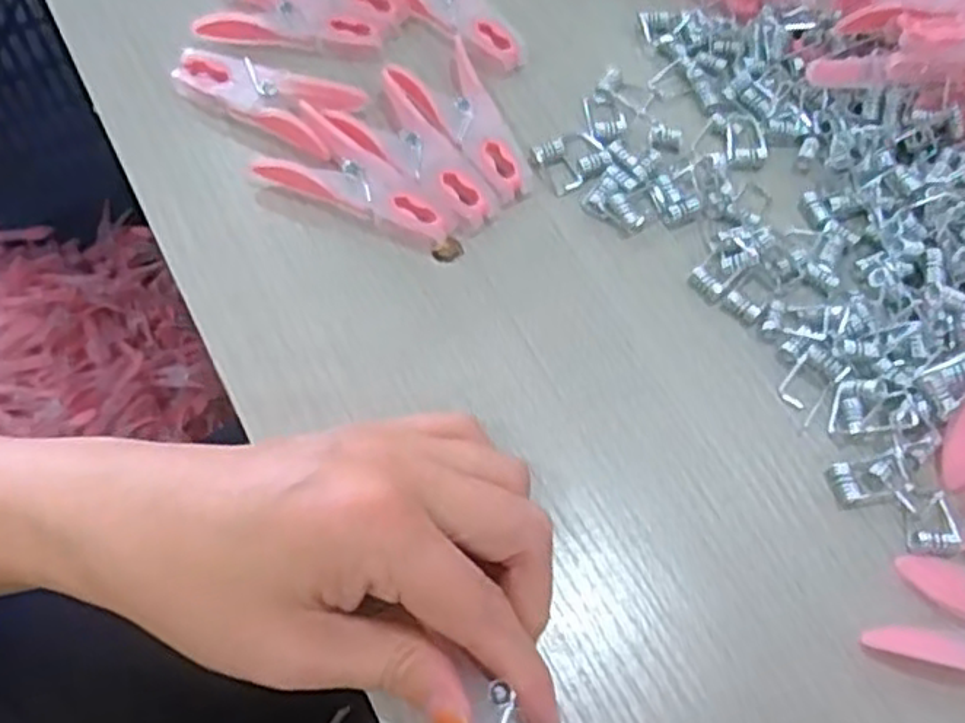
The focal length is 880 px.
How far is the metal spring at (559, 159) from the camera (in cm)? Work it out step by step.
Opposite edges: (544, 142), (567, 194)
Physical span ≈ 2.3 cm
Span in pixels = √((567 − 544)² + (194 − 142)²) = 57 px
Depth = focal length × physical span ÷ span in pixels = 880 × 2.3 ÷ 57 = 35.5 cm
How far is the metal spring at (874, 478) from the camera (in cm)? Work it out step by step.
Opposite edges: (828, 485), (912, 485)
Physical span ≈ 2.8 cm
Span in pixels = 912 − 828 = 84 px
Depth = focal length × physical span ÷ span in pixels = 880 × 2.8 ÷ 84 = 29.3 cm
